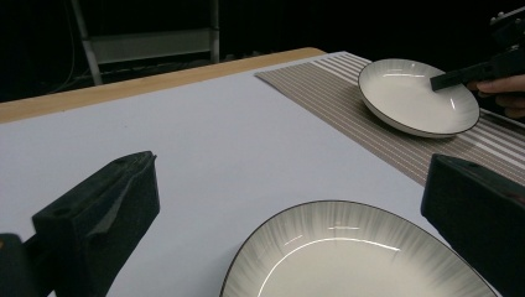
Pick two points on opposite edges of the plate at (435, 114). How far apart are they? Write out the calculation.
Actual span ≈ 17.8 cm
Edges: (361, 70), (471, 126)
Span in the image = sqrt((471 - 361)^2 + (126 - 70)^2) = 123 px
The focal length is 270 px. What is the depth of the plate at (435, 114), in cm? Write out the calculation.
Depth = focal length * actual span / span in the image = 270 * 17.8 / 123 = 39.1 cm
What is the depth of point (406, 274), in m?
0.207
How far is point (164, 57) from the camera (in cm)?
166.3
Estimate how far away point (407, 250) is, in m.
0.210
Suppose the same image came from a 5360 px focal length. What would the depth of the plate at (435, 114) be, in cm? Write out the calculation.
Depth = focal length * actual span / span in the image = 5360 * 17.8 / 123 = 775.7 cm
